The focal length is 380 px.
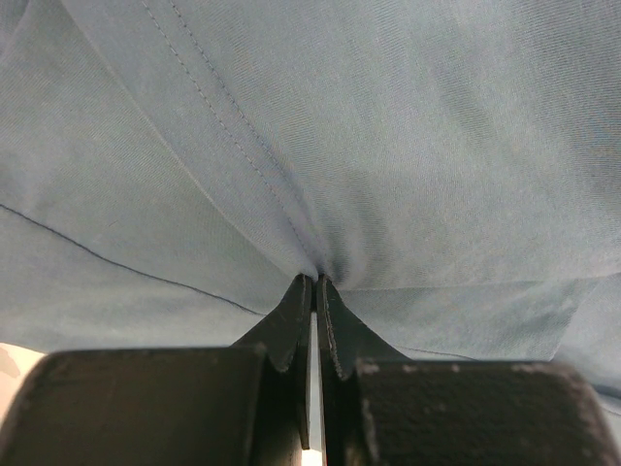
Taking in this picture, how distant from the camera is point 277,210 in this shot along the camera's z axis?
139mm

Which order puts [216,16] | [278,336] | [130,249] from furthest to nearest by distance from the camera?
[130,249]
[216,16]
[278,336]

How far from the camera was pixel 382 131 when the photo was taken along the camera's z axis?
117mm

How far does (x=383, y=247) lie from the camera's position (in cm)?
14.1

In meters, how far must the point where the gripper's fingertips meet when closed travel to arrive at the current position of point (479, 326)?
0.08

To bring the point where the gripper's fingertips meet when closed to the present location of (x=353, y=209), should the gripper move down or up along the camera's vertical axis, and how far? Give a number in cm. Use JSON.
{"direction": "up", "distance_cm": 2.8}

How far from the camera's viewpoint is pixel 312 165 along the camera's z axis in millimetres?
126

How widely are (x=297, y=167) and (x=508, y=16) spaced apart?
0.07 m

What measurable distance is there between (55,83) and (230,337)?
119 mm

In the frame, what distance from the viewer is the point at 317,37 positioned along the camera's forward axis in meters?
0.11

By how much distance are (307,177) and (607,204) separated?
9.4 centimetres

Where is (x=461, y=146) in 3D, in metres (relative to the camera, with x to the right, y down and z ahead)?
(0.044, -0.029, 0.117)

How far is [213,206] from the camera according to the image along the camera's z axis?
0.468 ft

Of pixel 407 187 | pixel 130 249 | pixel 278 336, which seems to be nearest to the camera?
pixel 278 336

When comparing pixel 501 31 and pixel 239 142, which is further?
pixel 239 142

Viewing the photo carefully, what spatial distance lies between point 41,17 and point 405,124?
0.377 ft

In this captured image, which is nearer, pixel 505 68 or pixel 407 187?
pixel 505 68

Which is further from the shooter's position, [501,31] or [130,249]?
[130,249]

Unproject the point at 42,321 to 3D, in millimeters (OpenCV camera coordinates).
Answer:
(-141, 42, 192)

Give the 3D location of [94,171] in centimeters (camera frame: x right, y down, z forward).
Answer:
(-8.0, -2.4, 13.5)

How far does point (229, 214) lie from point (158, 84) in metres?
0.05

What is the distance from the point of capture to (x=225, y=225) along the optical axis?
14.7cm

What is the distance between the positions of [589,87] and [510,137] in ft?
0.07

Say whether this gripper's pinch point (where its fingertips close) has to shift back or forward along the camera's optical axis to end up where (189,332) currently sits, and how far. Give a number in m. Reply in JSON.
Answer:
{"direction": "forward", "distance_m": 0.033}

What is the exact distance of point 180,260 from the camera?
157 mm

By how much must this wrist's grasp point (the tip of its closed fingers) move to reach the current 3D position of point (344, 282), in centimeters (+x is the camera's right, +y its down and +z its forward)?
(1.2, -0.1, 0.5)

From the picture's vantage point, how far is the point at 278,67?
0.363 ft
